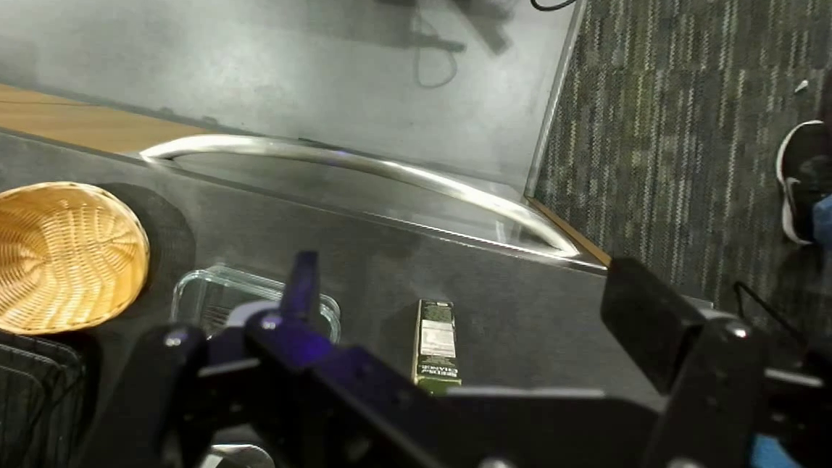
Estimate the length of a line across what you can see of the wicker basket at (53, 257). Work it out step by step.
Actual size ≈ 16.3 cm
Opposite edges: (40, 183), (61, 333)
Size in pixels = √((61 − 40)² + (333 − 183)²) = 151 px
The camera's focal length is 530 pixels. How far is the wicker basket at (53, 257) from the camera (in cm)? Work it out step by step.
Distance from the camera = focal length × actual size ÷ size in pixels = 530 × 16.3 ÷ 151 = 57.2 cm
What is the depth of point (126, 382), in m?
0.094
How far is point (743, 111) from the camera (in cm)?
134.4
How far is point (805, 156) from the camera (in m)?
1.311
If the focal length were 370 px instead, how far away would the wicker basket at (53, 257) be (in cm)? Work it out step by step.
Distance from the camera = focal length × actual size ÷ size in pixels = 370 × 16.3 ÷ 151 = 39.9 cm
